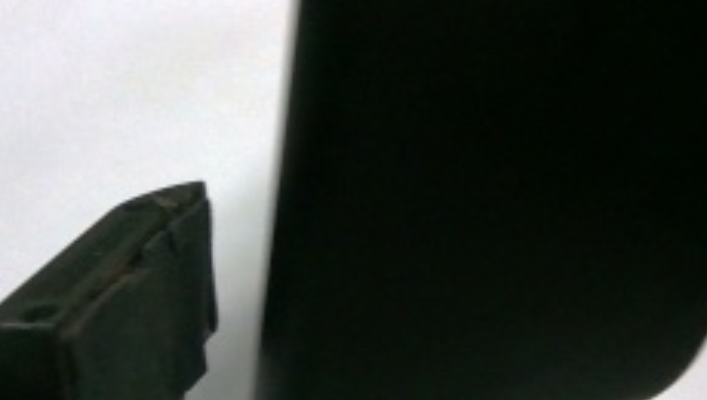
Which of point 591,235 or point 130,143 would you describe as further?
point 130,143

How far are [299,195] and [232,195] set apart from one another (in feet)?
0.564

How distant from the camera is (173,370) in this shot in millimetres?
93

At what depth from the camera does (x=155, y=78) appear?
0.306 metres

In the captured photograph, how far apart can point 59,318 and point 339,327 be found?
46 mm

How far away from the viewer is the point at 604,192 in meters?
0.102

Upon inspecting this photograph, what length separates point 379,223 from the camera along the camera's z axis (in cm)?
9.8

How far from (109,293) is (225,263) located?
0.546 ft

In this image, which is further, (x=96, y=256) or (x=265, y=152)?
(x=265, y=152)

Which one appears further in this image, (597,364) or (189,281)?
(597,364)

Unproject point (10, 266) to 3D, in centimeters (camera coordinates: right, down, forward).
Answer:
(-11.6, 2.3, 23.9)

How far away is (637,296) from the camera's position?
116mm

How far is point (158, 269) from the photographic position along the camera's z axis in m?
0.087

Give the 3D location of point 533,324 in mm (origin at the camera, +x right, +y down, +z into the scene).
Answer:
(32, 22, 115)

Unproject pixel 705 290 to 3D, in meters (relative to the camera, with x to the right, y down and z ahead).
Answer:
(0.066, 0.017, 0.120)

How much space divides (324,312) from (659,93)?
60mm

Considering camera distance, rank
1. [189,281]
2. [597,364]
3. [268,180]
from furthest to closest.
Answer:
1. [268,180]
2. [597,364]
3. [189,281]

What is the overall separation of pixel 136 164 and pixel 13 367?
0.682ft

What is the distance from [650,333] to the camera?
12.3 cm

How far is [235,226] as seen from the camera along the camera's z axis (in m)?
0.254

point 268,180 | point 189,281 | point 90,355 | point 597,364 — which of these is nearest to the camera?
point 90,355

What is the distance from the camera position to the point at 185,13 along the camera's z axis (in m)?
0.339
